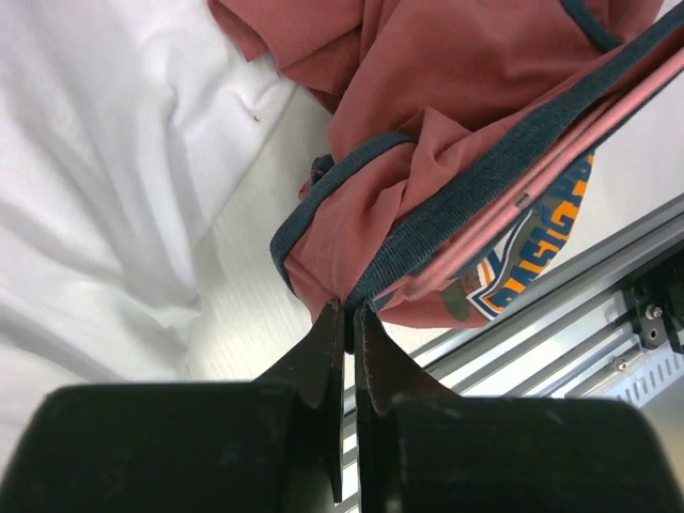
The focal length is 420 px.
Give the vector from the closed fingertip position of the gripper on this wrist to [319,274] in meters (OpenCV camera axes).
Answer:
(-0.012, -0.013, 0.014)

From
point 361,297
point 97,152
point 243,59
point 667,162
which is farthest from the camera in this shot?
point 667,162

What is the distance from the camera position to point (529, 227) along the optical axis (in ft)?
0.822

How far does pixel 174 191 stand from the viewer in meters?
0.205

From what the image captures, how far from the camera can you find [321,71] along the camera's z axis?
224 mm

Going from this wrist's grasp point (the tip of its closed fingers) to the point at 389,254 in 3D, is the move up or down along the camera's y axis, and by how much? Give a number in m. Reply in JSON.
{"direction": "up", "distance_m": 0.020}

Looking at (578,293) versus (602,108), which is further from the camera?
(578,293)

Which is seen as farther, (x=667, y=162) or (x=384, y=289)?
(x=667, y=162)

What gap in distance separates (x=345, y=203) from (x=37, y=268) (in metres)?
0.114

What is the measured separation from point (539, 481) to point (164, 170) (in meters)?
0.210

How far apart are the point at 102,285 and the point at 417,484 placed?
165 millimetres

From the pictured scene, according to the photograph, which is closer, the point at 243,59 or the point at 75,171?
the point at 75,171

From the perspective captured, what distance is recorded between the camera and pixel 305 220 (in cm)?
17.4

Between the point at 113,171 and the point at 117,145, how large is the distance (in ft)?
0.042

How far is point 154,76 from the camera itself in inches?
8.28

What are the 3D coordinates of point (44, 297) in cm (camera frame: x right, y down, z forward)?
(-11.6, 1.6, 15.8)

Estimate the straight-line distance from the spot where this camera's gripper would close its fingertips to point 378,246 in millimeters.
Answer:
26

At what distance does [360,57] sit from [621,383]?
344 mm

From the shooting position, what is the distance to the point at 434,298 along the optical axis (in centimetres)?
26.5

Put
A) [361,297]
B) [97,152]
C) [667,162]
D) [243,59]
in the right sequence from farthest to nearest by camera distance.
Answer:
[667,162] > [243,59] > [97,152] > [361,297]

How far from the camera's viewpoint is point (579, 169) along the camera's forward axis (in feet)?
0.838

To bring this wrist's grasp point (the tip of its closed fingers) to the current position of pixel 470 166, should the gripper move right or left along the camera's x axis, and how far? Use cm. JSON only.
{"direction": "right", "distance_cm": 4.3}

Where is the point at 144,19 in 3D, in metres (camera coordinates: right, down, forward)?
(-0.100, -0.118, 0.205)

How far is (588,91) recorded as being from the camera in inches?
5.55

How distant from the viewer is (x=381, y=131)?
19.9 centimetres

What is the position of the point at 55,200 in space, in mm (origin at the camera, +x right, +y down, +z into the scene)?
(-107, -21, 150)

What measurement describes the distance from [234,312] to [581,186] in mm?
228
